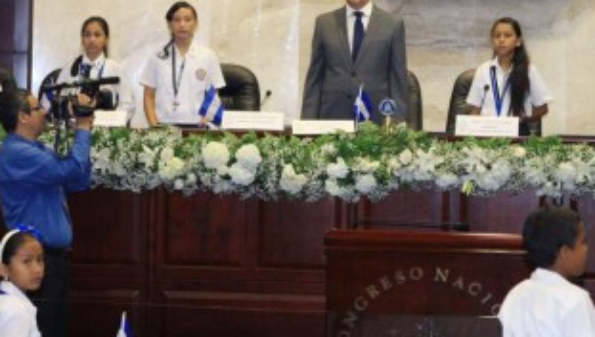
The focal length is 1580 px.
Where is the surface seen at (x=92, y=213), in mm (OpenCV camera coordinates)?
(-1190, 262, 9288)

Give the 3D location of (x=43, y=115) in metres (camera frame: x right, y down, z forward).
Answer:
(-1.27, -0.26, 7.98)

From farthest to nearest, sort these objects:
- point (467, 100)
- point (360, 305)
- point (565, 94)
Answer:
point (565, 94) > point (467, 100) > point (360, 305)

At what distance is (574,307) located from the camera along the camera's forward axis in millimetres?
5006

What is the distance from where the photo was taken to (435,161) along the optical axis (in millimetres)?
8505

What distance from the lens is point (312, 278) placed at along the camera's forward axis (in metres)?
9.08

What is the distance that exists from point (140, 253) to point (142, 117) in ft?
11.1

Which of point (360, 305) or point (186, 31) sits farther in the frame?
point (186, 31)

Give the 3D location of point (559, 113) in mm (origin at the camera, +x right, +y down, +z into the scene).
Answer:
(2084, -434, 12524)

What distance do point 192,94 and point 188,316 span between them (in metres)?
3.77

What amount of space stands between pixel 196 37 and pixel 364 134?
4.55 meters

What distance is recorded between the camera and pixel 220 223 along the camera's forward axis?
9.19 metres

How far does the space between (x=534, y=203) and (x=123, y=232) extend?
7.83 ft

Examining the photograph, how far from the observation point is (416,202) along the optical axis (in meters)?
8.91

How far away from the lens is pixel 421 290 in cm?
722

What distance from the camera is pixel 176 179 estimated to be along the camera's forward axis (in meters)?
8.87

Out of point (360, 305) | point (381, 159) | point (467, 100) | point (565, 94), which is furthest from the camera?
point (565, 94)

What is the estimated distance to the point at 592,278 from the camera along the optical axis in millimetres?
8846

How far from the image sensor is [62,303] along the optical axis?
705 centimetres

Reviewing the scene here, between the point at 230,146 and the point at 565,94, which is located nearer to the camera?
the point at 230,146

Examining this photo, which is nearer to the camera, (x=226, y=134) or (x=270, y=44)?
(x=226, y=134)

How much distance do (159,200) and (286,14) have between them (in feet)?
13.1

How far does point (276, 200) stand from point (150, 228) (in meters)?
0.76
